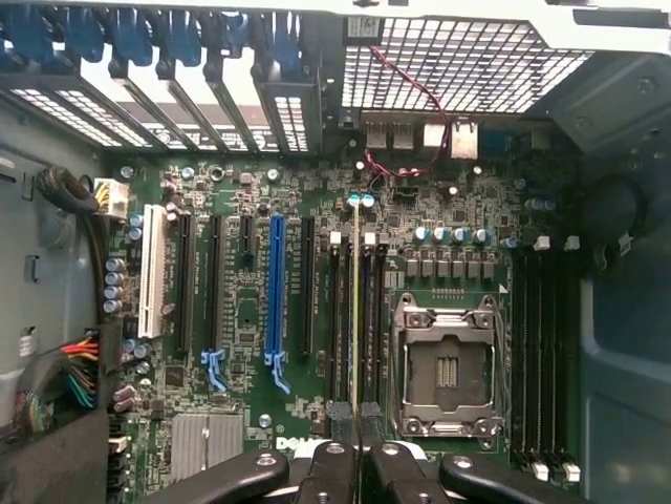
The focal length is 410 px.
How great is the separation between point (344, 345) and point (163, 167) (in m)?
0.175

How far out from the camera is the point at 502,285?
0.283 m

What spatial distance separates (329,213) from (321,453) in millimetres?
202

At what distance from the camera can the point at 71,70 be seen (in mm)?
177

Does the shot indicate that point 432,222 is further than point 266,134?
Yes

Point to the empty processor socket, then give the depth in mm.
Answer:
(446, 368), 277 mm

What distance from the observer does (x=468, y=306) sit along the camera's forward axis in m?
0.282

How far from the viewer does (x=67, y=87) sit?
187 millimetres

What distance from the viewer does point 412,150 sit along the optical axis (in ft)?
0.901

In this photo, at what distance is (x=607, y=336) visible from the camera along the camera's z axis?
261 millimetres

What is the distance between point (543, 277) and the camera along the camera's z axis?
282mm

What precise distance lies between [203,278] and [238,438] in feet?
0.353

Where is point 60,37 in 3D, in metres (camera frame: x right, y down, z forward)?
(-0.115, -0.092, 0.171)

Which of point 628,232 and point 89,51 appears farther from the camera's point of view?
point 628,232

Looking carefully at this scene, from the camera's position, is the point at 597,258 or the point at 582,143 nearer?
the point at 582,143

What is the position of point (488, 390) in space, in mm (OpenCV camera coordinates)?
(103, 90, 277)

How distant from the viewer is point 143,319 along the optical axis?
0.264m

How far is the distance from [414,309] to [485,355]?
2.26 inches

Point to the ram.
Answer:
[355, 316]
